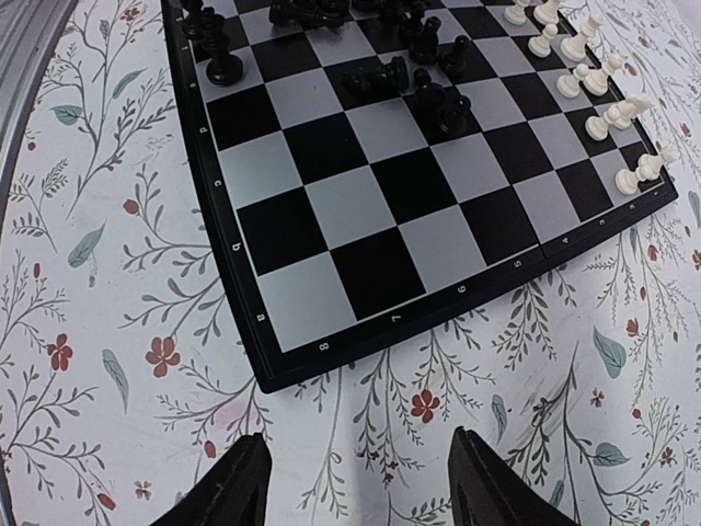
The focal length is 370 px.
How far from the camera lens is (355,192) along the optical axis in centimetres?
16.3

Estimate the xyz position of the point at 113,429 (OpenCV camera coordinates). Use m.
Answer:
(-0.116, 0.082, 0.143)

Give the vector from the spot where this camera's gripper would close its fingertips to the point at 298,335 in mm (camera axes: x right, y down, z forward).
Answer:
(-23, -22, 53)

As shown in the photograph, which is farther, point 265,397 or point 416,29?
point 416,29

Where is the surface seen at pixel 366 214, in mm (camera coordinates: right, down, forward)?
(6, -20, 161)

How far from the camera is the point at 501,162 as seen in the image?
0.570 ft

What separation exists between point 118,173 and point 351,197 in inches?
5.08

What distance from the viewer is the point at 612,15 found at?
255mm

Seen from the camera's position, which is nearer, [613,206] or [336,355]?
[336,355]

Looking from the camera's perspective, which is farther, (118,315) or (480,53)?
(480,53)

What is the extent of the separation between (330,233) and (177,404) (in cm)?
10.5

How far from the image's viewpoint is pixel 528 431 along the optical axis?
16.0 cm

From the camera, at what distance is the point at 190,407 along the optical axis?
0.493 ft

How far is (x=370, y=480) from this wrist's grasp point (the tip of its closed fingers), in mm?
74

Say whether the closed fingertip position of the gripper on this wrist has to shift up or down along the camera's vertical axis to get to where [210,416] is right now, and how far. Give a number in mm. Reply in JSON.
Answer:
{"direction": "down", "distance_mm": 18}

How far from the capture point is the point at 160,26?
0.20m

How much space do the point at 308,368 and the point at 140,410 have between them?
87mm

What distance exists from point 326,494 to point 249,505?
0.273 feet

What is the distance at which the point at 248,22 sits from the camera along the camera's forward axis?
184 mm

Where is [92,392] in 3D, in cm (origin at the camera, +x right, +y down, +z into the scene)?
(-12.8, 6.5, 14.6)

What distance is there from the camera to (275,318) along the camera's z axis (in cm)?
14.7

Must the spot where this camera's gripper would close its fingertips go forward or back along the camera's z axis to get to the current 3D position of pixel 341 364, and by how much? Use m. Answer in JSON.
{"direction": "forward", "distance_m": 0.053}

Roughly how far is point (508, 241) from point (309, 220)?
0.301 ft

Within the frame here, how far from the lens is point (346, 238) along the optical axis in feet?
0.52

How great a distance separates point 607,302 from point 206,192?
22.0 cm
